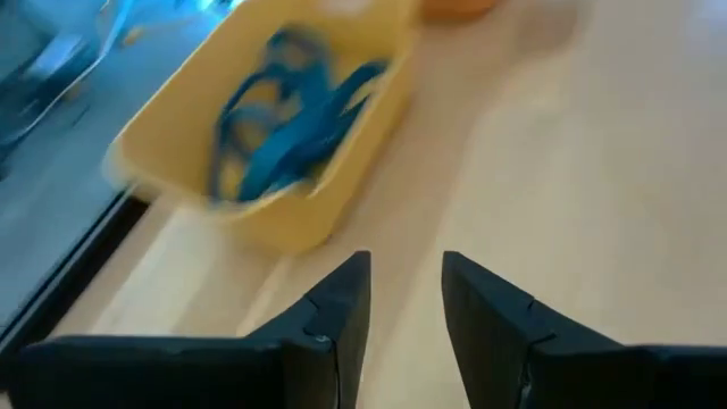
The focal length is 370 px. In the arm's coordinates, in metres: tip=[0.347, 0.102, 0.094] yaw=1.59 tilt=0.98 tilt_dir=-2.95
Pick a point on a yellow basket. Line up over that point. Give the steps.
Yellow basket: pixel (160, 152)
Where the gripper would land: (436, 355)
Offset right in the picture ≈ -0.167 m
Offset up in the picture ≈ 0.126 m
Picture right, in the arm's axes = (cos(yaw), sin(yaw)) = (cos(1.59), sin(1.59)) = (-0.019, 1.000)
Picture up, in the arm's axes = (-sin(yaw), cos(yaw)) = (-1.000, -0.019)
Move = offset right × picture right + offset up × picture up = -0.167 × (-0.019, 1.000) + 0.126 × (-1.000, -0.019) = (-0.123, -0.169) m
New position = tip + move = (0.347, 0.102) + (-0.123, -0.169) = (0.224, -0.067) m
Length of the move = √((-0.123)² + (-0.169)²) = 0.209 m
Lined up before the move (within 0.02 m)? 0.209 ≥ 0.02, so no
